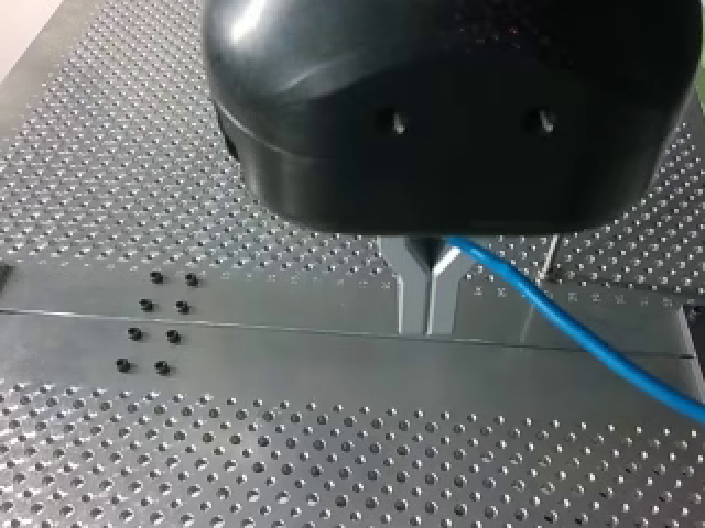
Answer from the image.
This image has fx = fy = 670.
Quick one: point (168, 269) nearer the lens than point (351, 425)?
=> No
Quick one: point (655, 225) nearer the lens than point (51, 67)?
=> Yes
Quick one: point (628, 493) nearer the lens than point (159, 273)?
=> Yes
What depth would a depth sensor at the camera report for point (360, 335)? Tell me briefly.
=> I'd estimate 54.0cm.
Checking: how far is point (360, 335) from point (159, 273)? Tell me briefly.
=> About 18.4cm, straight-line.
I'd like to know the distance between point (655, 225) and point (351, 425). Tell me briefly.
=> My estimate is 35.2cm.
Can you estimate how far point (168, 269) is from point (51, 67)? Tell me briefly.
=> I'd say 36.9cm.
